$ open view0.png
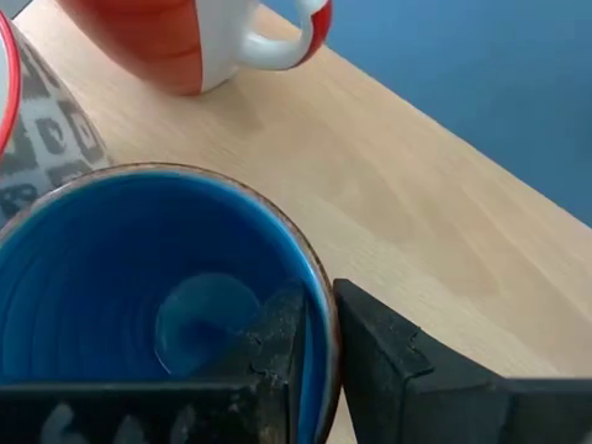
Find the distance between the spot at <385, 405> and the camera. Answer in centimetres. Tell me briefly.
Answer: About 6.7 centimeters.
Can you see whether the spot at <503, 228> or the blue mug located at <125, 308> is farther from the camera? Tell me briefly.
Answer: the spot at <503, 228>
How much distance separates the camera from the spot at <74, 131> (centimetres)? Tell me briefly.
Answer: Roughly 12.3 centimeters.
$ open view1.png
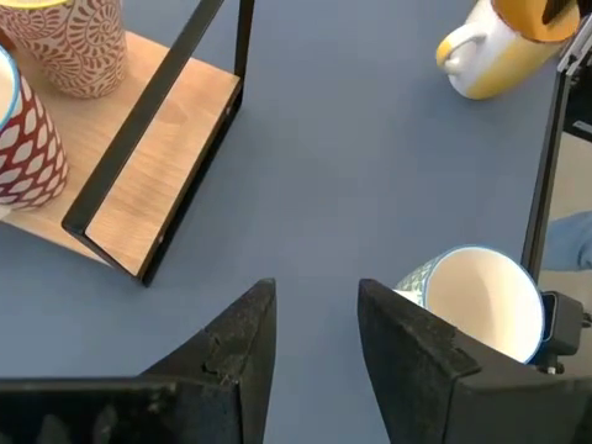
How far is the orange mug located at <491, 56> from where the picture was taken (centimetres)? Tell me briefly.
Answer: It's 38.5 centimeters away.
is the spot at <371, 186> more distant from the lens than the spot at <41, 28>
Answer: Yes.
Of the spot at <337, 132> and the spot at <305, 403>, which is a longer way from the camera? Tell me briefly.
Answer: The spot at <337, 132> is further.
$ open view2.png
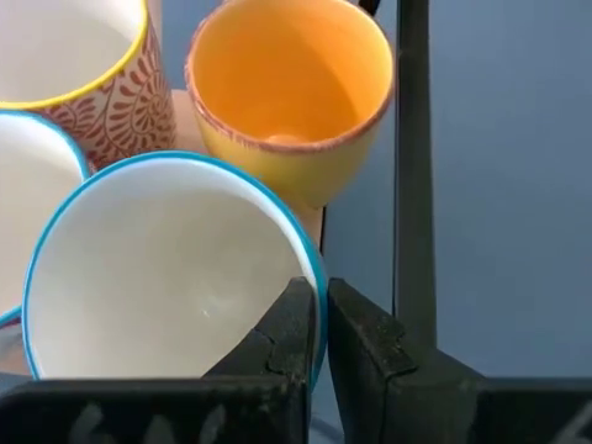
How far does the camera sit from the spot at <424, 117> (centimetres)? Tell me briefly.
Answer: Estimated at 31.6 centimeters.
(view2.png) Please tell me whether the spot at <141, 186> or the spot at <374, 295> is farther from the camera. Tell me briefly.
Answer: The spot at <374, 295> is the more distant one.
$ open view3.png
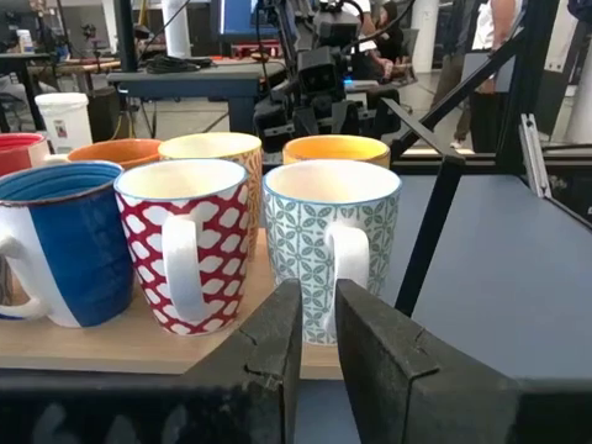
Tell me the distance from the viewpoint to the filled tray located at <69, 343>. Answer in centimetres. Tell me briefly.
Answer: Its depth is about 27.3 centimeters.
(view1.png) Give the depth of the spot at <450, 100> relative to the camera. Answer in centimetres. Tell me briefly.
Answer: I'd estimate 44.3 centimeters.
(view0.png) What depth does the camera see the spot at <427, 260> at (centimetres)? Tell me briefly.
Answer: The camera is 20.1 centimeters from the spot at <427, 260>.
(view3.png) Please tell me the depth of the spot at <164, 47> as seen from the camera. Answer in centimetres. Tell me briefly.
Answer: That's 127.3 centimeters.
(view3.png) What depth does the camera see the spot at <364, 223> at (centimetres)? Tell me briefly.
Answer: About 22.5 centimeters.
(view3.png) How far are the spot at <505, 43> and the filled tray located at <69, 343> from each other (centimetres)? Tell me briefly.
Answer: Looks like 72.8 centimeters.
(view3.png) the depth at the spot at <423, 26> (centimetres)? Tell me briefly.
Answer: Around 387.4 centimeters.
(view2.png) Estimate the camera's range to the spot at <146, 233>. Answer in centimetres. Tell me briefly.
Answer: It's 12.9 centimeters away.
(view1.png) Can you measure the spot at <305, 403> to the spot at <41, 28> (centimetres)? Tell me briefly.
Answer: Just about 33.3 centimeters.
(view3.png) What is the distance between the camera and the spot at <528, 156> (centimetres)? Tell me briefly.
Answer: I'd say 66.7 centimeters.
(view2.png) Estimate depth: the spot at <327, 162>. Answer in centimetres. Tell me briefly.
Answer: Estimated at 14.4 centimeters.
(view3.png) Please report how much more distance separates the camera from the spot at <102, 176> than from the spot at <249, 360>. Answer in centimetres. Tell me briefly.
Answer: It's 23.3 centimeters deeper.
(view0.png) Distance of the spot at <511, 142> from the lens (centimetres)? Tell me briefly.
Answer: About 26.6 centimeters from the camera.
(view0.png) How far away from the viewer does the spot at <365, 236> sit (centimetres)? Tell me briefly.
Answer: It's roughly 20.1 centimeters from the lens.
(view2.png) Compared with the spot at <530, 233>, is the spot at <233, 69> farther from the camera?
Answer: No.
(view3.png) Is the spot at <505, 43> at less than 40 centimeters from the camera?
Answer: No.
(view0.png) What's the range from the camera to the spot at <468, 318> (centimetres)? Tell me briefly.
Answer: Its depth is about 19.6 centimeters.
